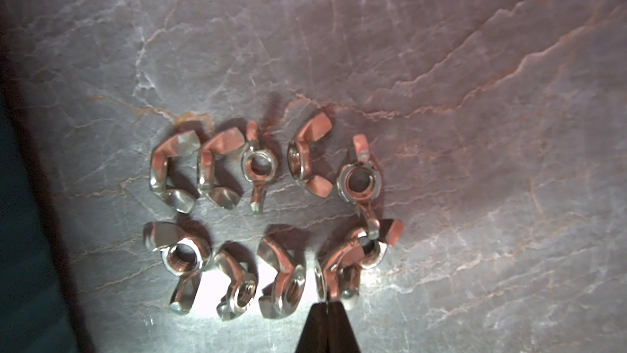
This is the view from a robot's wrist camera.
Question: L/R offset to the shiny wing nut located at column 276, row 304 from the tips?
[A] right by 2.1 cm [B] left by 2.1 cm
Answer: [B]

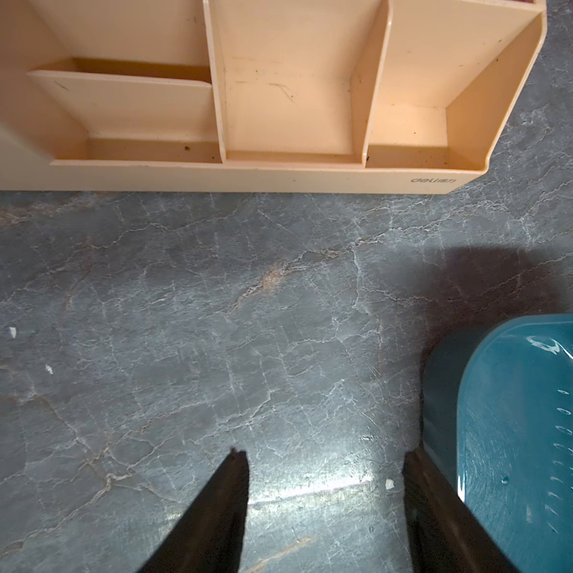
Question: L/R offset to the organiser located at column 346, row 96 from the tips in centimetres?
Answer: Right by 1.3 cm

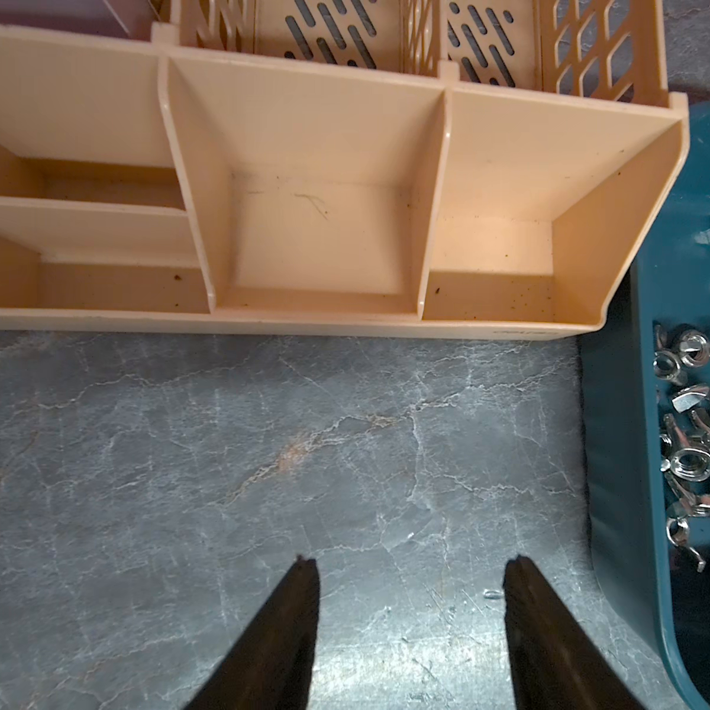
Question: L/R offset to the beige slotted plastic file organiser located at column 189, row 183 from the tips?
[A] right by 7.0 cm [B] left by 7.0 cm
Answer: [B]

